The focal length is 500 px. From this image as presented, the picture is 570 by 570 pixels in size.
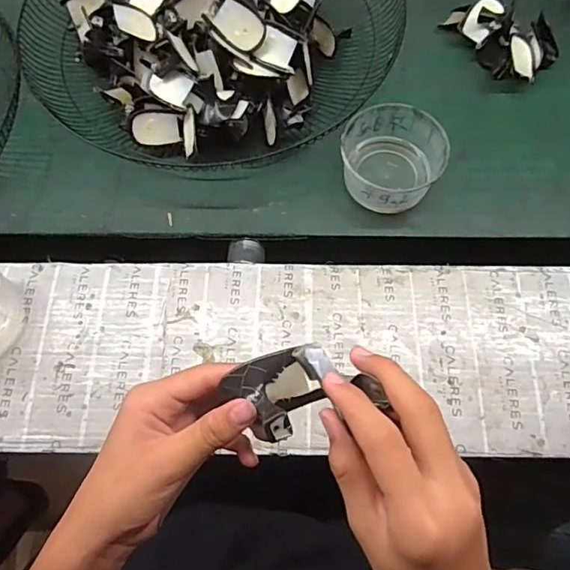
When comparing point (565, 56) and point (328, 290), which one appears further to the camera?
point (565, 56)

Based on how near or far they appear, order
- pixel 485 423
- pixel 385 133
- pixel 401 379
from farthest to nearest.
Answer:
pixel 385 133
pixel 485 423
pixel 401 379

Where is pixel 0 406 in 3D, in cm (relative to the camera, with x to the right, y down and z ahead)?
(-28.1, 11.9, 49.9)

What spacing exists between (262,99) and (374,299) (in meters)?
0.278

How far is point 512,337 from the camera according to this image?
0.516 meters

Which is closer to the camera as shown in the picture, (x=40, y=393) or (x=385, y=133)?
(x=40, y=393)

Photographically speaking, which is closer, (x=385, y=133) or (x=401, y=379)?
(x=401, y=379)

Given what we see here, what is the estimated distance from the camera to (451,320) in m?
0.523

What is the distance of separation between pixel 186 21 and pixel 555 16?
1.728ft

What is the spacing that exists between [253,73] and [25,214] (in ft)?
1.064

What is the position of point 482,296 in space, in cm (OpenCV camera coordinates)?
(21.2, 1.2, 53.3)

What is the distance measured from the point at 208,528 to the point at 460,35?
67.9cm

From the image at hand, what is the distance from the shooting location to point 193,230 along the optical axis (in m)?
0.586

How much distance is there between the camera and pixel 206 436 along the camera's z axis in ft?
0.985

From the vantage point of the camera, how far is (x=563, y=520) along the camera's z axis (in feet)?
2.075

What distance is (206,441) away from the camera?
300 mm

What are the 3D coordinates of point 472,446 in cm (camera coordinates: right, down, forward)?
(18.0, 15.4, 48.0)

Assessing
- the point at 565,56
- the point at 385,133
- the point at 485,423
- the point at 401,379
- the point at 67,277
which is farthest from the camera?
the point at 565,56

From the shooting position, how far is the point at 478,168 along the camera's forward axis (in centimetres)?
61.5

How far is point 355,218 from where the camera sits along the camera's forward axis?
0.597 metres

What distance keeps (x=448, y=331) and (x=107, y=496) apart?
361 mm

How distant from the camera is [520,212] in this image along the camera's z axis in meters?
0.584

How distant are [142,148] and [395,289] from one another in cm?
34.7
